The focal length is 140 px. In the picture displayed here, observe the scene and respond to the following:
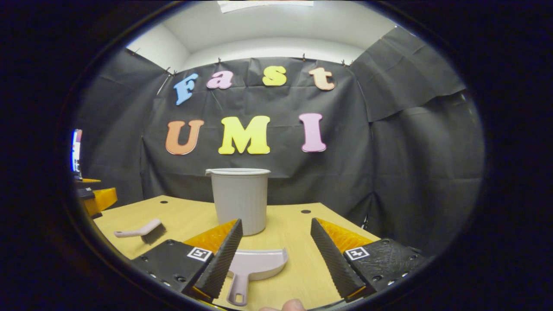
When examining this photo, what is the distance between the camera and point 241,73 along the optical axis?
77.1cm

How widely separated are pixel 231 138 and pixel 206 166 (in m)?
0.242

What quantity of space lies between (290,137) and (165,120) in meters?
0.900

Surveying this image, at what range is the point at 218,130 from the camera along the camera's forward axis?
77.1cm

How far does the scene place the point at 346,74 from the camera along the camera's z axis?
0.738m

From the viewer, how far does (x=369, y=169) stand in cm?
75.1

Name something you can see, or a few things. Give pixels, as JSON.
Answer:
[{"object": "pale-pink plastic dustpan", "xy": [255, 267]}]

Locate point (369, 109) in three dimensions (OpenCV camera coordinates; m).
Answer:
(0.623, -0.436, 0.699)

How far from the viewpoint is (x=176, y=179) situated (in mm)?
763

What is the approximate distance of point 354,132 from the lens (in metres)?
0.746

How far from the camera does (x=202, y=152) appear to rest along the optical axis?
766mm

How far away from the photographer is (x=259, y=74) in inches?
30.01

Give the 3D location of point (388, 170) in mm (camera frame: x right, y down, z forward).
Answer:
(668, 12, 628)

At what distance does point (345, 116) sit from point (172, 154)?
1.139m

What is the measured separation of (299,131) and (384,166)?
0.569 metres
